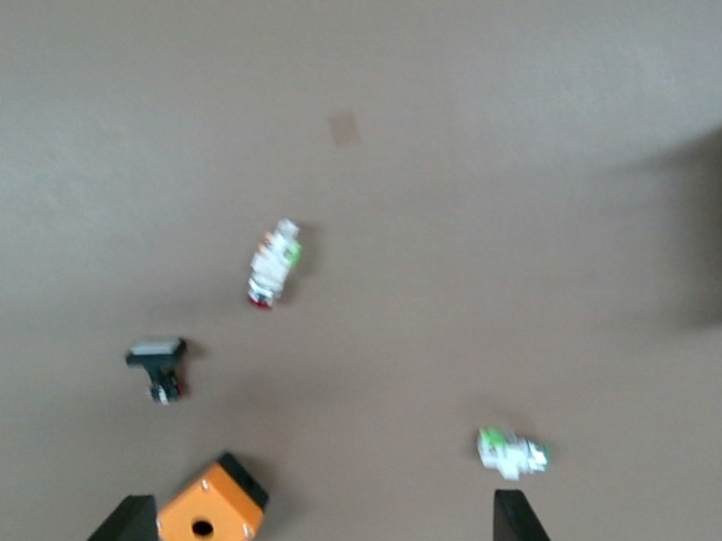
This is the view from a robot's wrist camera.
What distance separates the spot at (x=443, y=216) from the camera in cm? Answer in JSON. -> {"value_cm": 53.0}
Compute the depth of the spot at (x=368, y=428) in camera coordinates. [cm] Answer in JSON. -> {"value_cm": 56.7}
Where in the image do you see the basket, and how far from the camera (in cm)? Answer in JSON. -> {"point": null, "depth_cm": null}
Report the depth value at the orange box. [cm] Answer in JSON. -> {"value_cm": 52.2}
